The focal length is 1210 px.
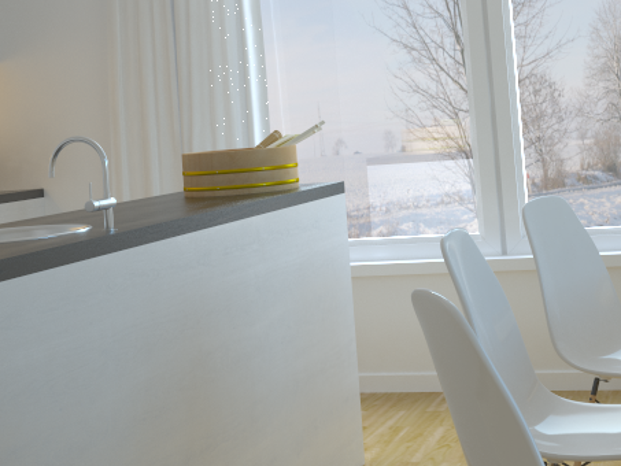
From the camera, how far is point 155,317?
283cm

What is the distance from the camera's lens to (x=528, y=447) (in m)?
1.61

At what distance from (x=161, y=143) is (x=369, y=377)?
136 cm

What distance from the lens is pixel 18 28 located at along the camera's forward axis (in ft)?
18.7

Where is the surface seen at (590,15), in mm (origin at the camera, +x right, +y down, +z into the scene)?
(1156, -890, 4900)

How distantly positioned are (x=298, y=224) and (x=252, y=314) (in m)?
0.45

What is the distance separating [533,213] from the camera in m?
3.33

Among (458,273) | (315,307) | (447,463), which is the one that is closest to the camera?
(458,273)

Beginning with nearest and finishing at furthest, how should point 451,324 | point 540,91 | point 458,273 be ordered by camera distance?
point 451,324
point 458,273
point 540,91

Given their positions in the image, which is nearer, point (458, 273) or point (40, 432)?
point (40, 432)

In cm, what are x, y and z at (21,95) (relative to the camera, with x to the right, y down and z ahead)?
(-135, -65, 572)

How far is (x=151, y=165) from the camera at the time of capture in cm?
541

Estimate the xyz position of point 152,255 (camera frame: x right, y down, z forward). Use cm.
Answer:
(-36, 5, 282)

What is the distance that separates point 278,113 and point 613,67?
1484 millimetres

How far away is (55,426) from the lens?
95.7 inches

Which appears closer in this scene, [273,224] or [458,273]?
[458,273]

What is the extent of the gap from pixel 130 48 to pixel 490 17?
1622 millimetres

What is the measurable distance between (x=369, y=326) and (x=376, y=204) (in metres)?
0.52

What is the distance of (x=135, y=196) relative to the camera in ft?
18.0

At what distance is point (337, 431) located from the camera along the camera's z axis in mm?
3990

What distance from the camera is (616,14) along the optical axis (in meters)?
4.86

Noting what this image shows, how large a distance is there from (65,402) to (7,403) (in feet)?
0.64

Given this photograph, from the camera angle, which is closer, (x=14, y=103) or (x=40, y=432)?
(x=40, y=432)
